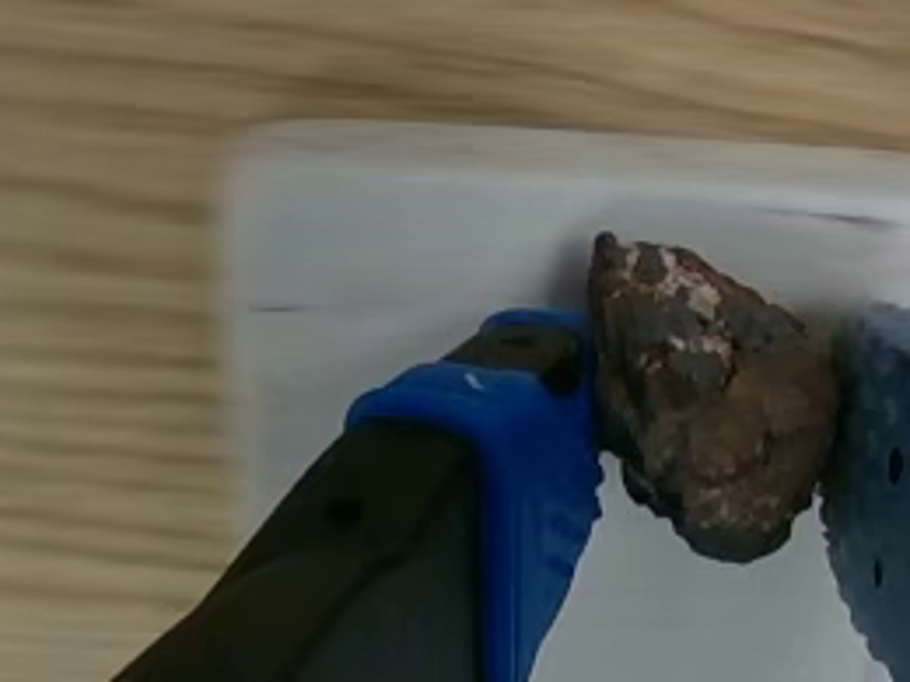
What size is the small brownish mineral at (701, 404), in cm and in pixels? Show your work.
Real size ≈ 2.5 cm
Opposite edges: (680, 535), (724, 273)
Size in the image = √((724 − 680)² + (535 − 273)²) = 266 px
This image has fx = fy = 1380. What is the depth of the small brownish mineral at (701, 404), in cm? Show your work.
Depth = focal length × real size / size in the image = 1380 × 2.5 / 266 = 13.0 cm
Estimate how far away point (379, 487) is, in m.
0.105
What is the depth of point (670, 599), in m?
0.129
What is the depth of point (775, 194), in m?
0.117
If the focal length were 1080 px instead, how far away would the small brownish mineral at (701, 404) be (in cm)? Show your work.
Depth = focal length × real size / size in the image = 1080 × 2.5 / 266 = 10.2 cm
